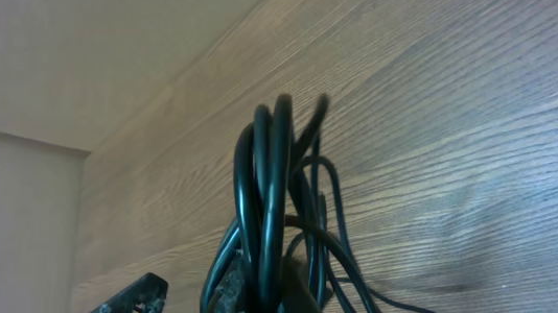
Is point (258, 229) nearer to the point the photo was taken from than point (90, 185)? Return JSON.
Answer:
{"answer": true}
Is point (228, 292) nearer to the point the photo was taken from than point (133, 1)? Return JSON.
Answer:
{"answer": true}
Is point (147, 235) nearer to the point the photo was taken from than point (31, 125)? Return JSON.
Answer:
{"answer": true}
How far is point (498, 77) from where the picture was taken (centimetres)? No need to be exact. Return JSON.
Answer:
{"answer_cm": 32}
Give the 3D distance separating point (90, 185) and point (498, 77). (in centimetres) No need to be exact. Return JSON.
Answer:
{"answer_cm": 101}
